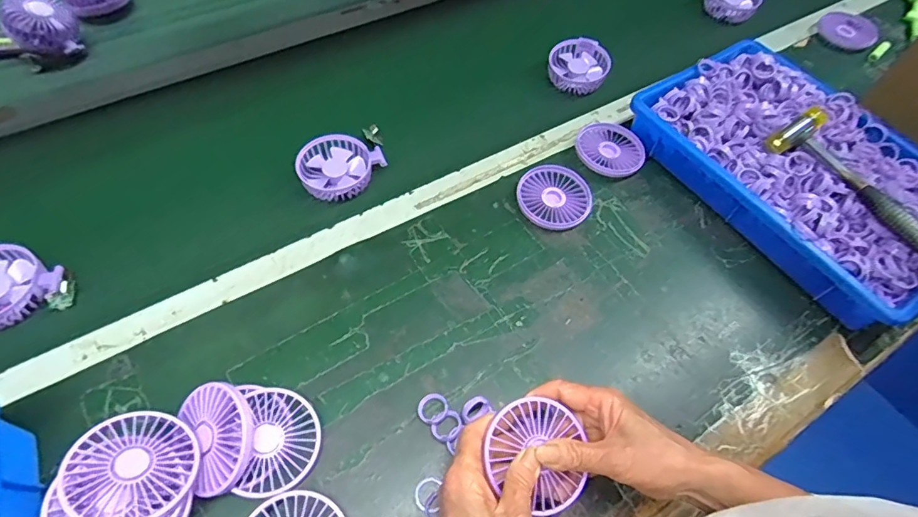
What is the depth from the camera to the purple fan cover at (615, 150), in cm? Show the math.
Edge pixels: (575, 151), (645, 151)
True size across the line of sight ~ 9.1 cm
Size in the image = 645 - 575 = 70 px
Focal length ~ 490 px
Distance = focal length * true size / size in the image = 490 * 9.1 / 70 = 63.7 cm
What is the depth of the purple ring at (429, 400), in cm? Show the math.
Edge pixels: (417, 408), (449, 408)
True size across the line of sight ~ 3.0 cm
Size in the image = 449 - 417 = 32 px
Distance = focal length * true size / size in the image = 490 * 3.0 / 32 = 45.9 cm
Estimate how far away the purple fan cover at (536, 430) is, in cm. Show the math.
Edge pixels: (535, 396), (535, 516)
True size across the line of sight ~ 9.8 cm
Size in the image = 516 - 396 = 120 px
Distance = focal length * true size / size in the image = 490 * 9.8 / 120 = 40.0 cm
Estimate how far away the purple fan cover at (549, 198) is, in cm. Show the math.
Edge pixels: (516, 197), (593, 197)
True size across the line of sight ~ 9.3 cm
Size in the image = 593 - 516 = 77 px
Distance = focal length * true size / size in the image = 490 * 9.3 / 77 = 59.2 cm
